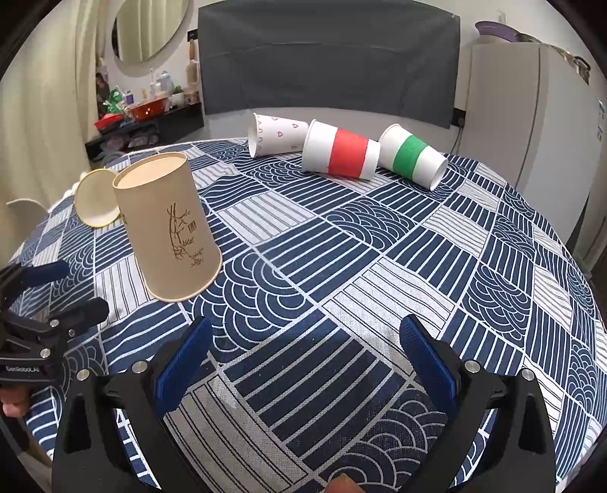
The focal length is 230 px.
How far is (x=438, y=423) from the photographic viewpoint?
3.35 inches

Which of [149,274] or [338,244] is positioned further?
[338,244]

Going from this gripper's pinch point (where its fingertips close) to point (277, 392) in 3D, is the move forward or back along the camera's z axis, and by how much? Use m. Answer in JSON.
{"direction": "back", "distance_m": 0.023}

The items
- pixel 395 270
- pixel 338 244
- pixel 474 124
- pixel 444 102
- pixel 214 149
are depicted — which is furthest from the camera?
pixel 444 102

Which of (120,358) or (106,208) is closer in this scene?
(120,358)

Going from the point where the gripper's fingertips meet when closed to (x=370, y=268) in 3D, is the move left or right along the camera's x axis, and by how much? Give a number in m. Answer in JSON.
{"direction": "right", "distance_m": 0.051}

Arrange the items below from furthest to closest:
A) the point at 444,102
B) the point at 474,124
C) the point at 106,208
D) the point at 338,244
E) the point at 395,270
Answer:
the point at 444,102 → the point at 474,124 → the point at 106,208 → the point at 338,244 → the point at 395,270

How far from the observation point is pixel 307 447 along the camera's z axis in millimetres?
84

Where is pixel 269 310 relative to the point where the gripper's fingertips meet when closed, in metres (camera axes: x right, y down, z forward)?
(-0.022, 0.001, 0.017)

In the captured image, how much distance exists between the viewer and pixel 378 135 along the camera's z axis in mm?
905

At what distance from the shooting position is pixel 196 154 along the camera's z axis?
0.391 metres

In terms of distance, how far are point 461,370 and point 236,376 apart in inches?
4.29

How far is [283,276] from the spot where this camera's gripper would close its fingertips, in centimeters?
4.6

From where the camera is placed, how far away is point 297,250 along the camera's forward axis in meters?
0.189

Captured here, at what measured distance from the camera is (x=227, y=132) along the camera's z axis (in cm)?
98.8

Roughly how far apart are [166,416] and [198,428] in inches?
0.82

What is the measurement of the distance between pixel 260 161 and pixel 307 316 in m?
0.280

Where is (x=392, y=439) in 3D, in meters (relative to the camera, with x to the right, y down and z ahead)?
(0.046, 0.094, 0.083)

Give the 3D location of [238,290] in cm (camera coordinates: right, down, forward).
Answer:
(-4.4, 2.6, 15.7)

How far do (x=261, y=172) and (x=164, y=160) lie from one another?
0.642ft

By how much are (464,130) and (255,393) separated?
3.908 ft

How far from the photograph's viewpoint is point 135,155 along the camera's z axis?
45.6cm

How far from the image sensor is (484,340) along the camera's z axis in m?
0.120

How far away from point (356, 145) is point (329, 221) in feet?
0.368

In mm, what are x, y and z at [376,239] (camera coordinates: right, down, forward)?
(66, -12, 201)

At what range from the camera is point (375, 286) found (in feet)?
0.528

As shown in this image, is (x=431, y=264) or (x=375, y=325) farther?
(x=431, y=264)
